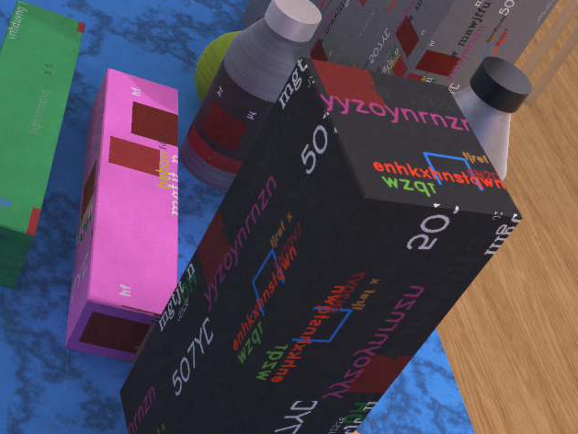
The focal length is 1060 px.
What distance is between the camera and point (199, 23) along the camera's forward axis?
0.785 metres

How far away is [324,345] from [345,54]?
0.302 meters

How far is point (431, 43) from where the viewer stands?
0.580 meters

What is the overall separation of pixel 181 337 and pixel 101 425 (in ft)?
0.240

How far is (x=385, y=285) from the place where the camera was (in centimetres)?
38.1

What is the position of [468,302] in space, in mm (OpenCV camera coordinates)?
(343, 165, 2021)

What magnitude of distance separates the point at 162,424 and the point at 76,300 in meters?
0.090

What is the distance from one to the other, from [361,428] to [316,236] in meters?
0.228

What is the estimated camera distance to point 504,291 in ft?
6.883

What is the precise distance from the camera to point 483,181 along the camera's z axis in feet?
1.245

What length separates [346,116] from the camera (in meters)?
0.371

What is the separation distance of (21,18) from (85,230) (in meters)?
0.152

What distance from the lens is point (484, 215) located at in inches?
14.46

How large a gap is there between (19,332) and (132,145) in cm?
12.9

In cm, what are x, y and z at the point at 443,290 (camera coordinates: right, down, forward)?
(5.8, 2.7, 39.4)

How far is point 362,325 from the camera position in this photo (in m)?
0.397

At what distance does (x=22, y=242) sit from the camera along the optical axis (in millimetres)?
510

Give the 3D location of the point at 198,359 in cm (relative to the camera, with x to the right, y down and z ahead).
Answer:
(-3.7, 5.9, 43.9)
